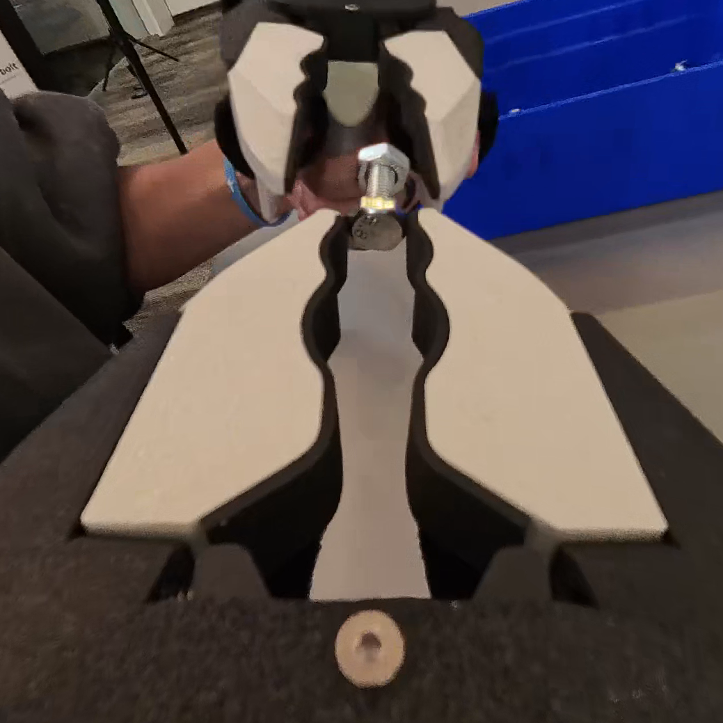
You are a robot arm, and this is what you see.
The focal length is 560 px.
Q1. I'm trying to tell which is farther from the camera, pixel [468, 275] or pixel [179, 404].
A1. pixel [468, 275]

Q2. Tell me how far it is between pixel [468, 275] and pixel [219, 94].
A2. 3319 mm

Q3. Compare the depth of pixel [449, 387] and pixel [615, 165]; which is closer to the camera?
A3. pixel [449, 387]

Q4. Distance between pixel [338, 263] and pixel [179, 404] please
A4. 50 mm

Q5. So is pixel [338, 263] further from the camera than 200 mm, would you say? (Y/N)
A5. N

Q6. Measure how far pixel [615, 165] and pixel [449, 387] are from each other.
A6. 339 mm

Q7. Of pixel [219, 94] and pixel [334, 463], which is a longer way from the camera?
A7. pixel [219, 94]

